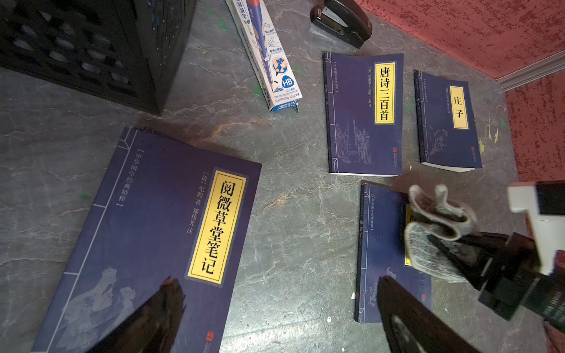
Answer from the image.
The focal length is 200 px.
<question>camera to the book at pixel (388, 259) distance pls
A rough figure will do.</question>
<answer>307 mm</answer>
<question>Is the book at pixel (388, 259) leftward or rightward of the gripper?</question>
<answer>Right</answer>
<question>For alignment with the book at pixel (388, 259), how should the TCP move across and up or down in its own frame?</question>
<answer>168 mm to the right; 160 mm down</answer>
